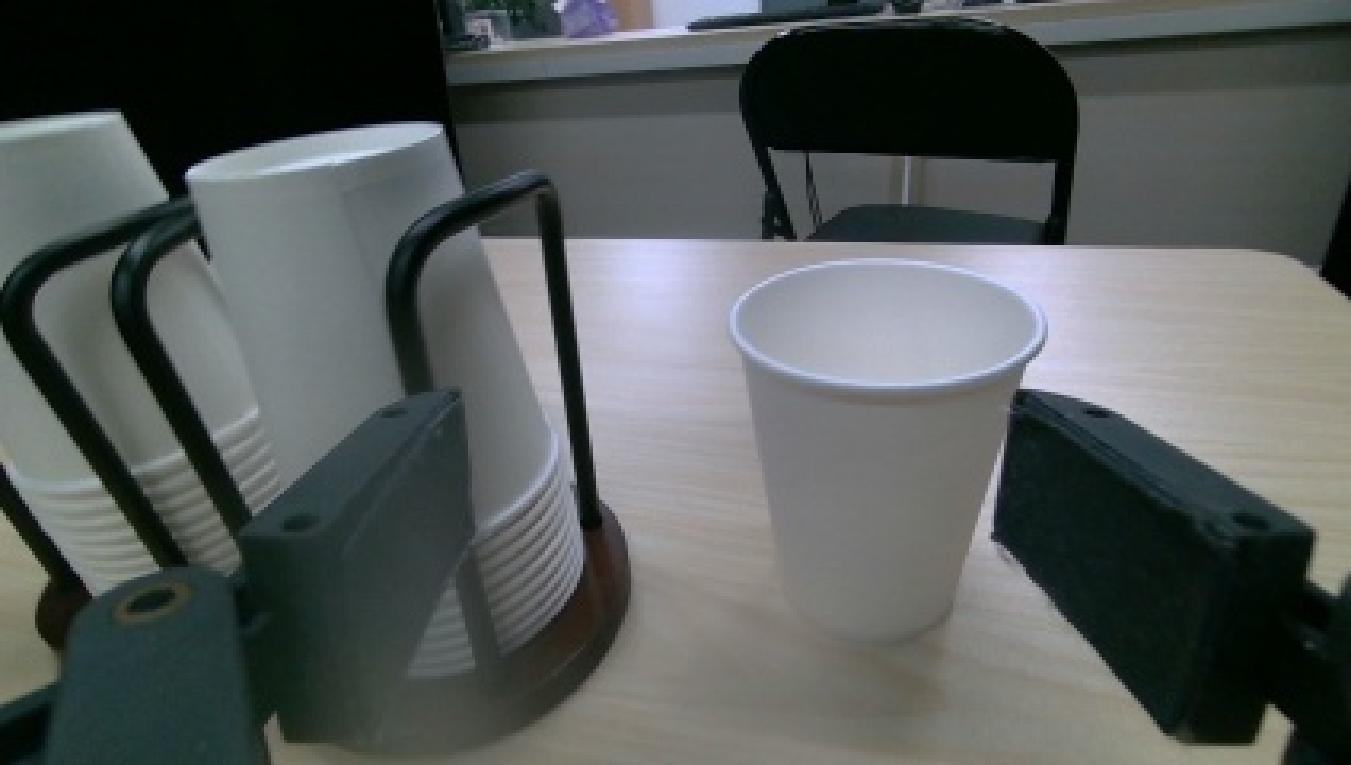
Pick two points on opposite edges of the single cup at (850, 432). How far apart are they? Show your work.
True span ≈ 10.4 cm
Edges: (791, 599), (911, 263)
Apparent span = √((911 − 791)² + (599 − 263)²) = 357 px
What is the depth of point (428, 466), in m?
0.083
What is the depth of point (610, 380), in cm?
34.4
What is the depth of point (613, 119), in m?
1.589
